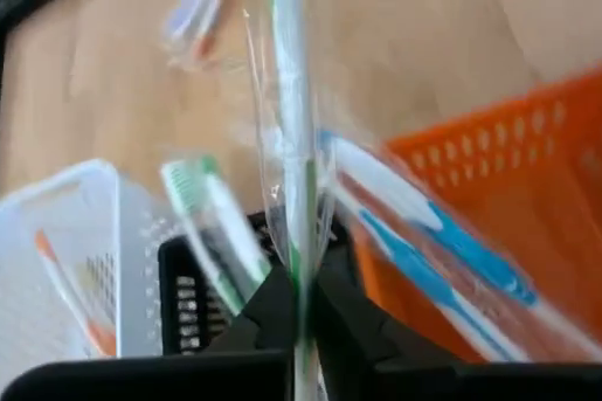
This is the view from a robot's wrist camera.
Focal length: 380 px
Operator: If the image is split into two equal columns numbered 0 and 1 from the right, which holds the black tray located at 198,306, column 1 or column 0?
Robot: column 1
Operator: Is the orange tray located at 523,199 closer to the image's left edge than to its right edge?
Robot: no
